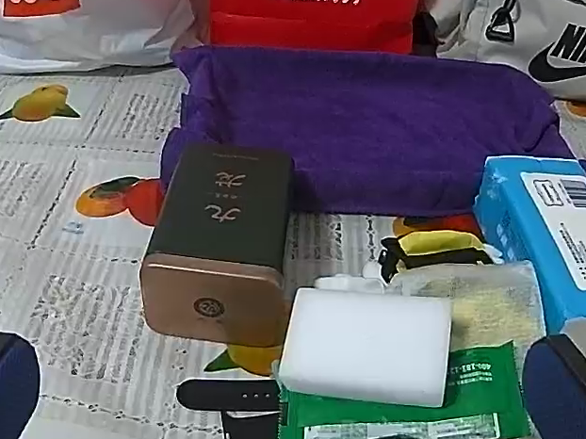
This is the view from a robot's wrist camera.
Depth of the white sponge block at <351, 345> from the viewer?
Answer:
It's about 0.27 m away.
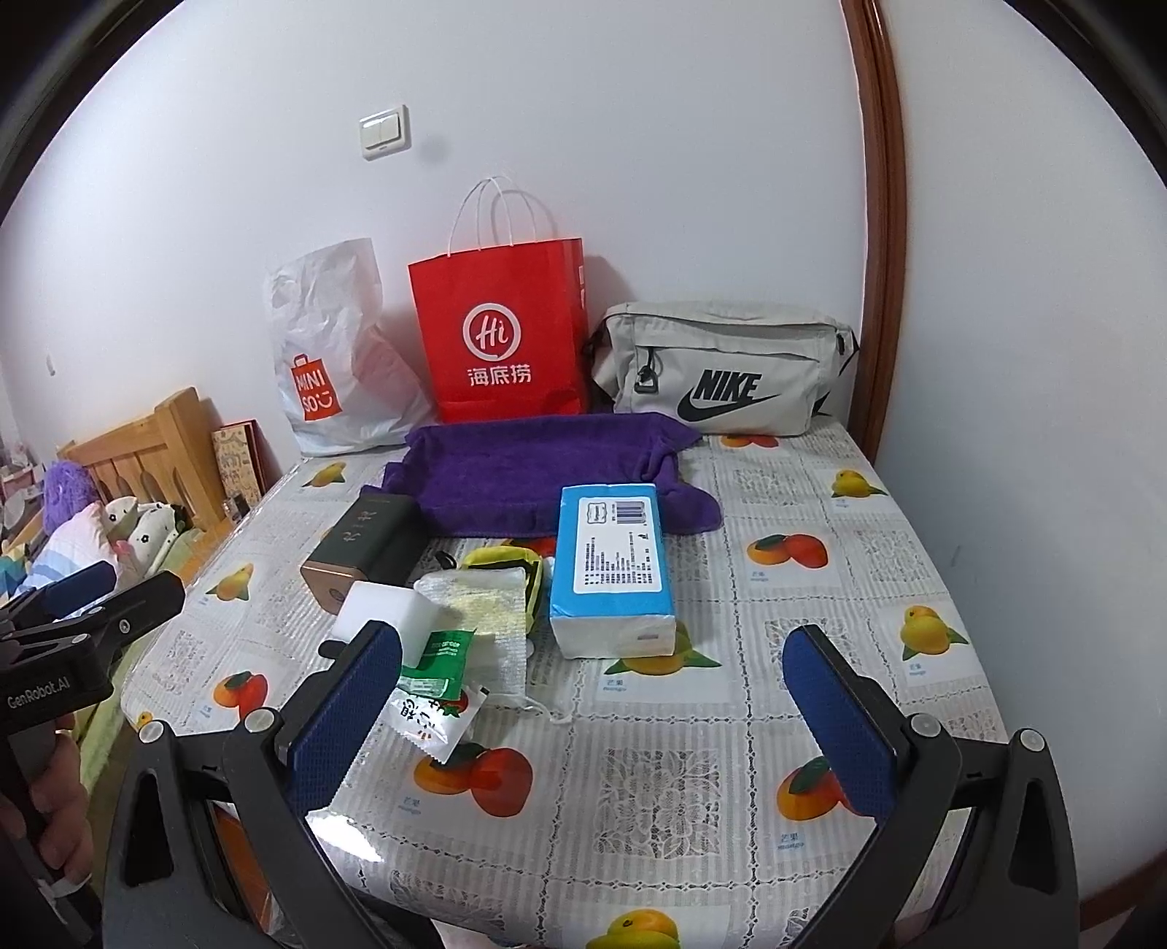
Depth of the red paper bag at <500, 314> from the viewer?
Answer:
It's about 0.57 m away.
